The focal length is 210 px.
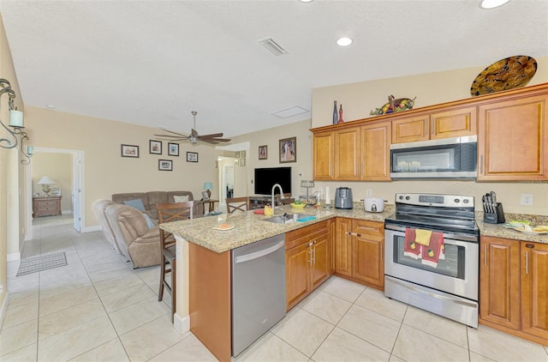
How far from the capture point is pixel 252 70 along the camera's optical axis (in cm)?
303

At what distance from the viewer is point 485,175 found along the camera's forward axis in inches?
85.1

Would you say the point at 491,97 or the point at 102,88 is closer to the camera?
the point at 491,97

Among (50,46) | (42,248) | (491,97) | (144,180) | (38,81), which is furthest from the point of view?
(144,180)

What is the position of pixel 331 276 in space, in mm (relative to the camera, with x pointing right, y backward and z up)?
(781, -2867, -1290)

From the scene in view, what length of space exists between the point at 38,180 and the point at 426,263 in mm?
11075

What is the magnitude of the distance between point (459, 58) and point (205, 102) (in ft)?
13.1

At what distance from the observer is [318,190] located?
141 inches

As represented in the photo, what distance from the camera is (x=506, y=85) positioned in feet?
7.20

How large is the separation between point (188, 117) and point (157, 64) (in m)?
2.53

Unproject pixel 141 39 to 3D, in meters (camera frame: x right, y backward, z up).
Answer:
(-1.45, -2.32, 1.55)

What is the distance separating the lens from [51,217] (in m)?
7.18

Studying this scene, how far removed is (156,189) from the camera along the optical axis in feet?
21.3

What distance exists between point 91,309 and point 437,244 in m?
3.52

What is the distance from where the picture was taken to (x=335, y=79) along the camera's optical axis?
318cm

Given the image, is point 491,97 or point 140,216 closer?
point 491,97

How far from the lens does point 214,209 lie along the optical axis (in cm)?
734

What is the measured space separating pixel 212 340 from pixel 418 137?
2.95m

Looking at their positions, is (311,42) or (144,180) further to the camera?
(144,180)

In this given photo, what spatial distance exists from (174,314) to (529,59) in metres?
4.17

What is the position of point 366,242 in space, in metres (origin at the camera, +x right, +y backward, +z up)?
(1.10, -2.55, -0.73)

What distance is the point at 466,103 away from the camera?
88.7 inches

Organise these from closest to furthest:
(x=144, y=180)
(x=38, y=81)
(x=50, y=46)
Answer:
(x=50, y=46) < (x=38, y=81) < (x=144, y=180)
